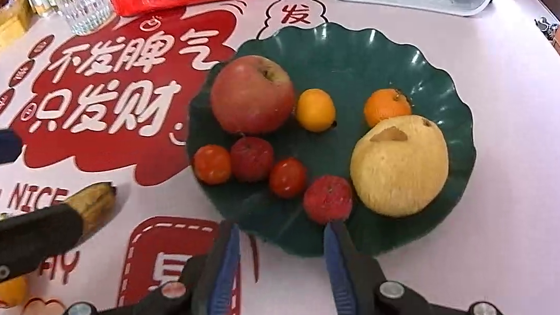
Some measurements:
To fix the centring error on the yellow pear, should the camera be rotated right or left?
Right.
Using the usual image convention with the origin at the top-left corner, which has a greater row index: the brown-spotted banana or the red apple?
The brown-spotted banana.
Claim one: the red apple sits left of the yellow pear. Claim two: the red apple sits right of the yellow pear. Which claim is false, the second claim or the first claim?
The second claim.
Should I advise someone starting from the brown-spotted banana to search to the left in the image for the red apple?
No.
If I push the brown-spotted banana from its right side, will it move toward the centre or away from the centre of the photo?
Away from the centre.
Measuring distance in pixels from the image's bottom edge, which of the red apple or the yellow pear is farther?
The red apple.
